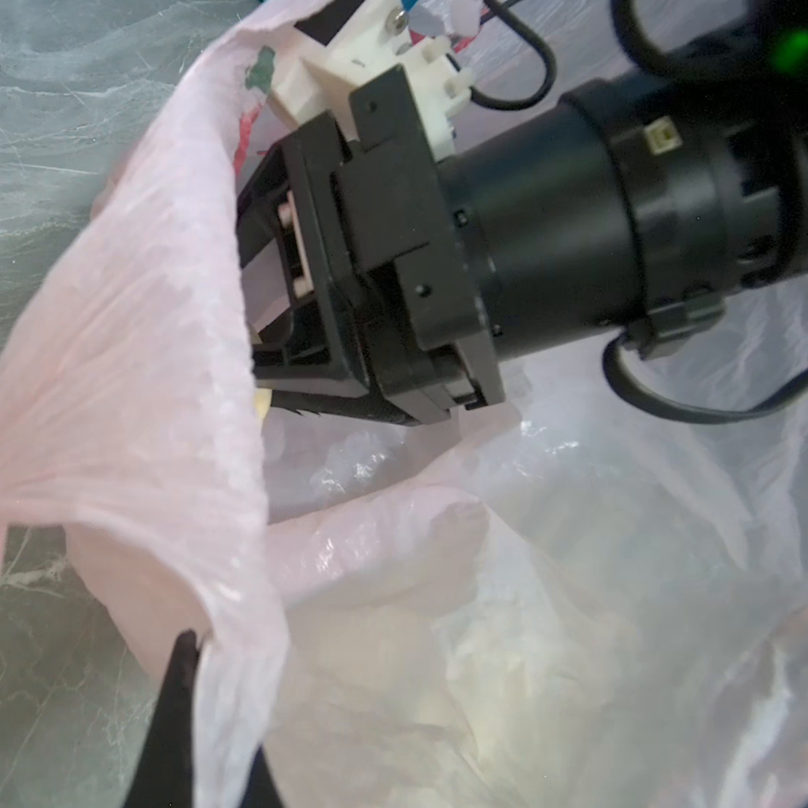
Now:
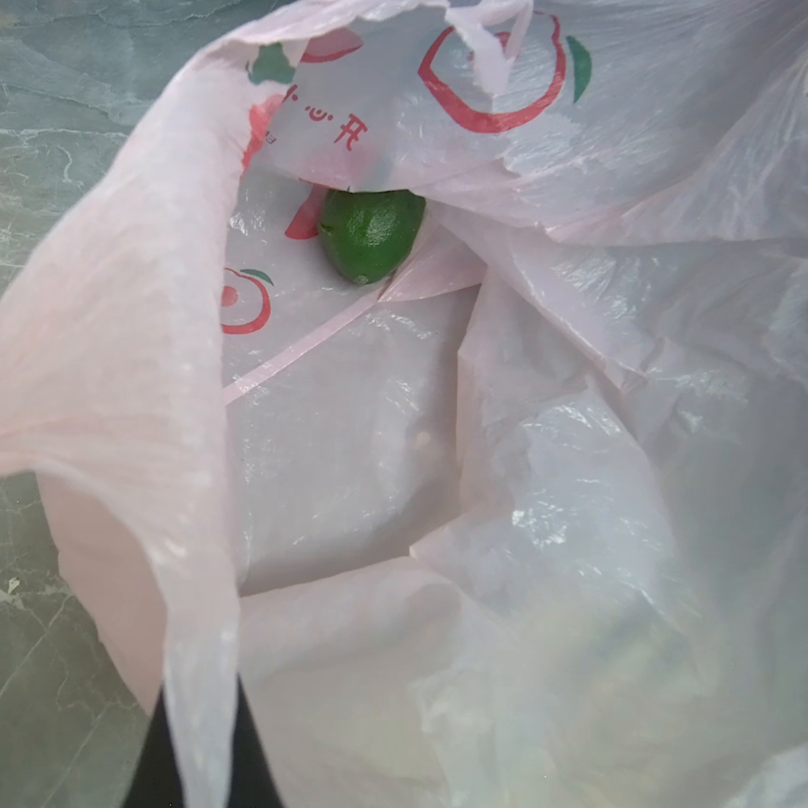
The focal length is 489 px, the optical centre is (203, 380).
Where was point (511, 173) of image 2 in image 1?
hidden
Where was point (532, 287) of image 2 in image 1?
hidden
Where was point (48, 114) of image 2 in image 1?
out of view
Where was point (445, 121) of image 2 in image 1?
hidden
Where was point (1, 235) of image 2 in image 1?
out of view
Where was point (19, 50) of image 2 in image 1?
out of view
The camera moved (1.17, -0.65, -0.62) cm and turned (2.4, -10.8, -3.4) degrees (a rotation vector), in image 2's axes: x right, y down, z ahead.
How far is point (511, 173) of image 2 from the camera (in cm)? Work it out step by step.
In image 1: hidden, so can't triangulate
Depth by eye: about 20.1 cm
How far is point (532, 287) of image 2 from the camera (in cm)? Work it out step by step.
In image 1: hidden, so can't triangulate
Depth by eye: about 22.7 cm
